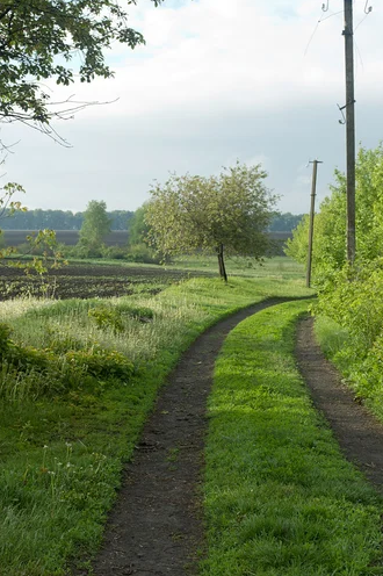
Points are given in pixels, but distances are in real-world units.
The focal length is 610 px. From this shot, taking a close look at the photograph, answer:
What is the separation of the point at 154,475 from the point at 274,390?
4444 millimetres

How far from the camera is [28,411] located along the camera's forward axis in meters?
9.58

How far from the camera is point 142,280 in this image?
44.5 m

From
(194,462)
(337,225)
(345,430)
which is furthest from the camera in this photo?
(337,225)

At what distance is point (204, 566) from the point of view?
17.8 feet

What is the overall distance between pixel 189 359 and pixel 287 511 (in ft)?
31.8

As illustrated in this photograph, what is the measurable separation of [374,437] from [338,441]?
0.77 meters

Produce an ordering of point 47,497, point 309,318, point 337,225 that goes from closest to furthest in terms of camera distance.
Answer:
point 47,497 → point 309,318 → point 337,225

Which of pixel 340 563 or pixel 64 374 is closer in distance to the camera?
pixel 340 563

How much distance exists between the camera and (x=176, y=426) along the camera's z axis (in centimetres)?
1005

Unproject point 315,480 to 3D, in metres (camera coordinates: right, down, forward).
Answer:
(1.47, 2.28, 7.21)

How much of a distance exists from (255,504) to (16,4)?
8.31 metres

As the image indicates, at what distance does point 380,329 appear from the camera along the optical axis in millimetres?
13004

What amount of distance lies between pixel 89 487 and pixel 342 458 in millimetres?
3452

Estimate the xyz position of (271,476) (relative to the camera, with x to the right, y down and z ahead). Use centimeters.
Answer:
(96, 227, 730)

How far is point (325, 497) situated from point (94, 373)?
6341 mm

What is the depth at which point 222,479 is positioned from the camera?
731cm

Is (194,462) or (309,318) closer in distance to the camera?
(194,462)

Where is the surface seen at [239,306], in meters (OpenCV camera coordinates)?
(2.29, 0.86, 28.88)

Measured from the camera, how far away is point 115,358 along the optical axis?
41.6 feet

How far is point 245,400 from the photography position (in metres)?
11.1

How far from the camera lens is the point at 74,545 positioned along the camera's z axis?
5.82 meters
